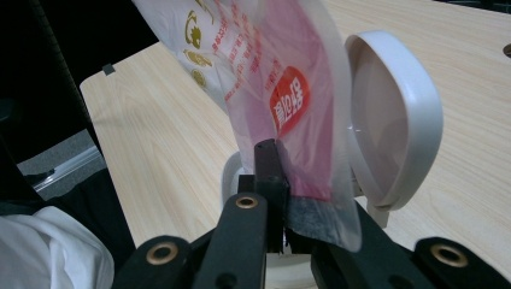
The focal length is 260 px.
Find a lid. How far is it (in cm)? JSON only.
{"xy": [397, 105], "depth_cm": 10.0}
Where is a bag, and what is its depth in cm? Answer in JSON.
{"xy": [258, 49], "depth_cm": 9.0}
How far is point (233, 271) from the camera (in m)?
0.052
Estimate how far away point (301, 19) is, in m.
0.061
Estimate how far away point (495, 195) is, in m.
0.232
